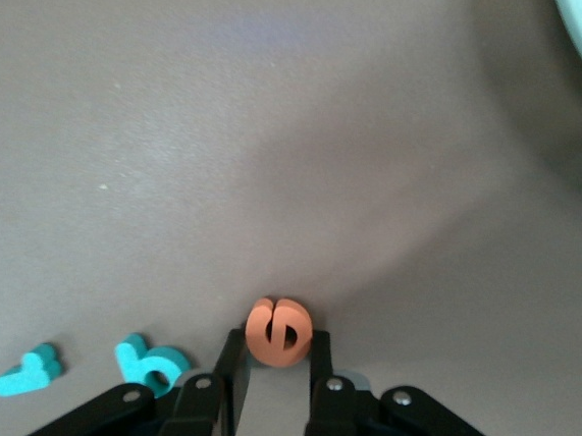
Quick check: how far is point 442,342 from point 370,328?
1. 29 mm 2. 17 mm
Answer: 1
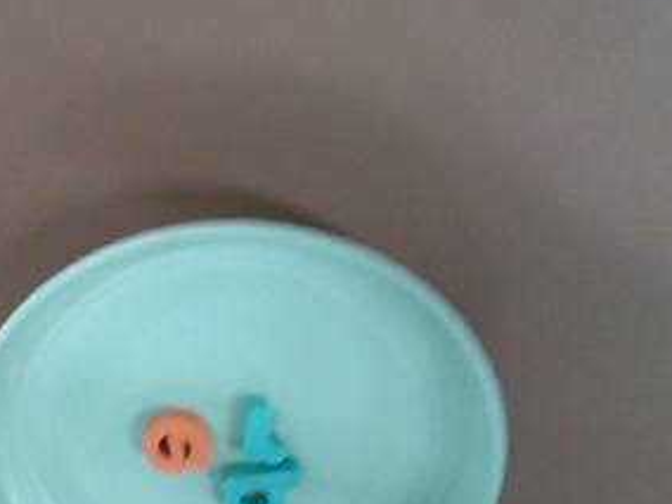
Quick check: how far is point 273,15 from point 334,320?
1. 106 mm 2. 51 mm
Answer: 1
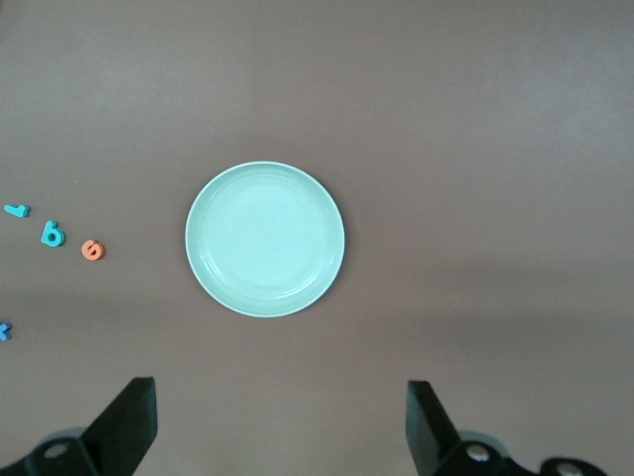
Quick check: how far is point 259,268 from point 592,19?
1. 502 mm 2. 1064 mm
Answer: 1
